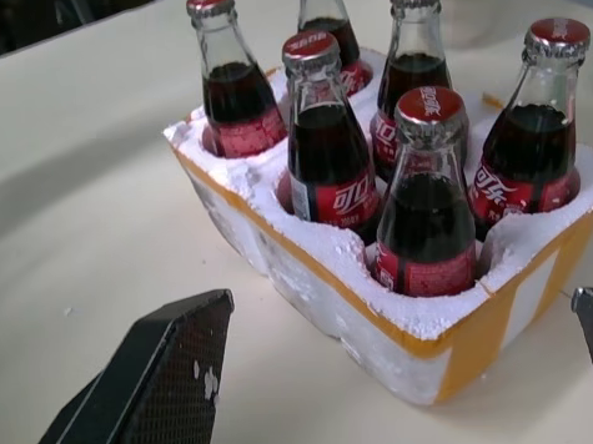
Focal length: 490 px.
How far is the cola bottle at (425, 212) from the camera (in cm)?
22.5
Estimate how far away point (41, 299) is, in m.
0.40
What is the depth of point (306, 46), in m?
0.23
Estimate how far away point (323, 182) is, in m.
0.27
